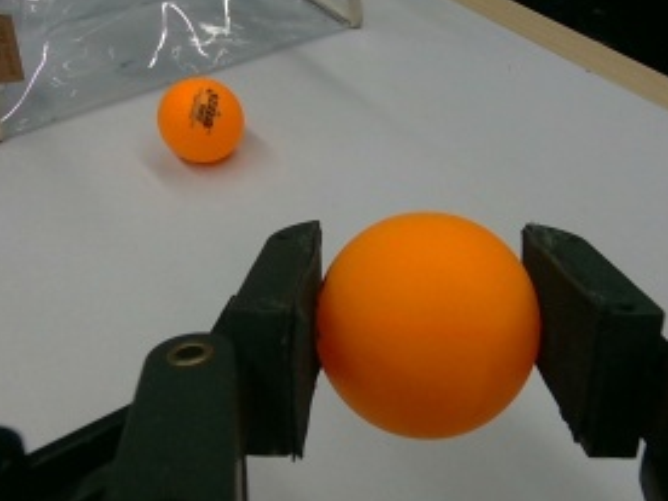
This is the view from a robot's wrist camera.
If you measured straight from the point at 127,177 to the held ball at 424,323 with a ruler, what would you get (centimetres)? 21.8 centimetres
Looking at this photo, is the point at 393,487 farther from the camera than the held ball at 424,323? yes
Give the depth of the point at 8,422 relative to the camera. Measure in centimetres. 17.8 centimetres
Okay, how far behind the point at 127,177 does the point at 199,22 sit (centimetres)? 10.9 centimetres
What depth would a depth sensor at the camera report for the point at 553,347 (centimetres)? 8.1 centimetres
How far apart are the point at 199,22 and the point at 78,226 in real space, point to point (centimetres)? 19.8 centimetres
